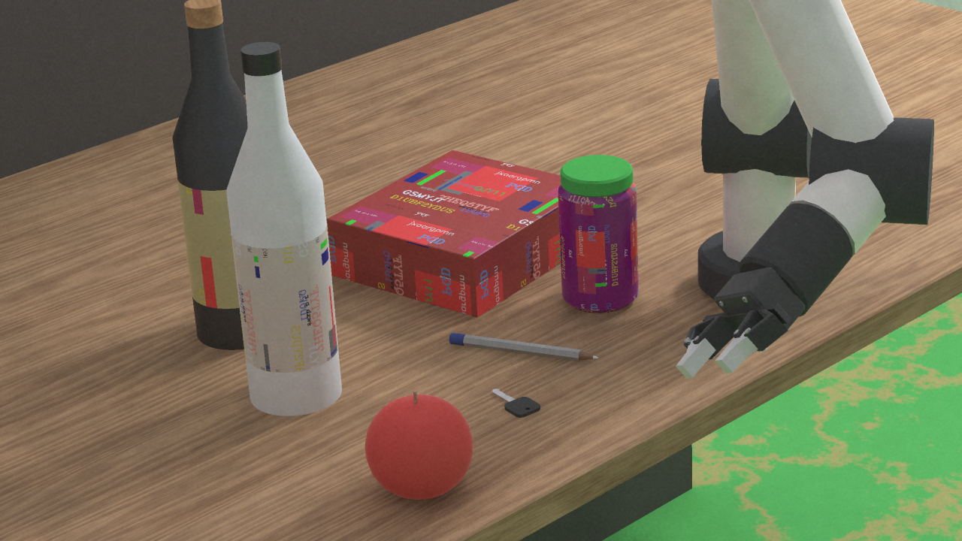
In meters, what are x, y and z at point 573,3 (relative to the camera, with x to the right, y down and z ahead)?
(0.117, -0.336, 2.585)

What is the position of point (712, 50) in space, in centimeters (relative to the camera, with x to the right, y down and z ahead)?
(27.0, -25.6, 240.0)

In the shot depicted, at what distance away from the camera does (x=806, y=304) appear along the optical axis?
1531 millimetres

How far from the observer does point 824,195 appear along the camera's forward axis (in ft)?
5.082

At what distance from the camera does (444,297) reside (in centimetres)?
182.4

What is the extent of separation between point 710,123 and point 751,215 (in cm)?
9.3

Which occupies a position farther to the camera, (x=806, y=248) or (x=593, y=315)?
(x=593, y=315)

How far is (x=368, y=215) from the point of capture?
1878mm

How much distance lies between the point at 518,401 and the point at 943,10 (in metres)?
1.066

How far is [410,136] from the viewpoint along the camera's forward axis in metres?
2.206

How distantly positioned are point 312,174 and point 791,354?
0.432 meters

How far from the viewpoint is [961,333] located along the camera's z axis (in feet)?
11.738

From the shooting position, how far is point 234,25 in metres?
2.310

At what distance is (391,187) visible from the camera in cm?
193.4

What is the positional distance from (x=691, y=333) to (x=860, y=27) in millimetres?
984

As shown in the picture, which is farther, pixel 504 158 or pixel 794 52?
pixel 504 158

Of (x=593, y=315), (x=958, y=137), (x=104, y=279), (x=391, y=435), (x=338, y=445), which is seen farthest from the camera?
(x=958, y=137)
